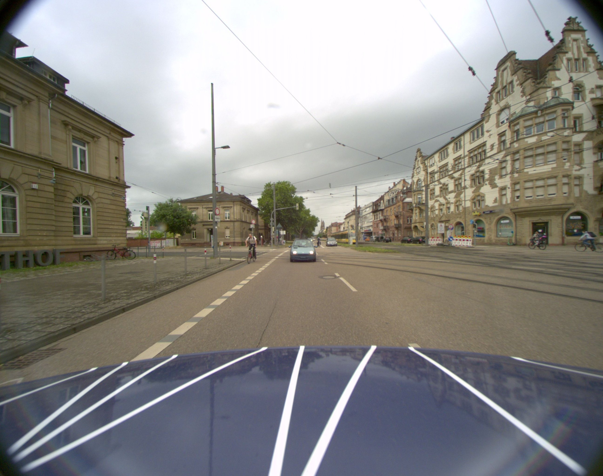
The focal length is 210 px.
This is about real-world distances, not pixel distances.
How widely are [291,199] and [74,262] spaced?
144 ft

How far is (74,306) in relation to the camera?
529 centimetres

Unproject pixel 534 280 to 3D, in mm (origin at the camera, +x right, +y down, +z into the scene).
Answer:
(7992, 1393, 7295)

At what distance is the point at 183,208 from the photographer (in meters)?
39.0

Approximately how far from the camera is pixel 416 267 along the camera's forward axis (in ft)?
35.4

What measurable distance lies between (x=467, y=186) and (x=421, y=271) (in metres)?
34.5

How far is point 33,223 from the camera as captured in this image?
1116 centimetres

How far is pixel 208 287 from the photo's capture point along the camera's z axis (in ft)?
24.9

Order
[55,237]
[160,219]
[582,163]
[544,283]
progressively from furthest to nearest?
[160,219] > [582,163] > [55,237] > [544,283]

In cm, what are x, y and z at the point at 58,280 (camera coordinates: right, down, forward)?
(-967, 158, 837)

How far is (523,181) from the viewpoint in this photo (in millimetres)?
24573

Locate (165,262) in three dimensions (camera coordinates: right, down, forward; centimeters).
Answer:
(-918, 151, 1423)

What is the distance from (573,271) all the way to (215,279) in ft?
49.4

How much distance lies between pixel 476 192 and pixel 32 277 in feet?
150

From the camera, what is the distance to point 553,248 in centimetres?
2183

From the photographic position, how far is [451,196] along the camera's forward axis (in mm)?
38512

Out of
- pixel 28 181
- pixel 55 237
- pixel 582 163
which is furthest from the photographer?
pixel 582 163

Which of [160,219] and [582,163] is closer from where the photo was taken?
[582,163]

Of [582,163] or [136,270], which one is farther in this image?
[582,163]

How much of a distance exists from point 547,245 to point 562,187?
26.4 feet

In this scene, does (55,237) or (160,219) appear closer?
(55,237)

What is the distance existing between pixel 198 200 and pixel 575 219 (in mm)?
57440

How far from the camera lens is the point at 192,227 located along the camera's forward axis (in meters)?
44.8
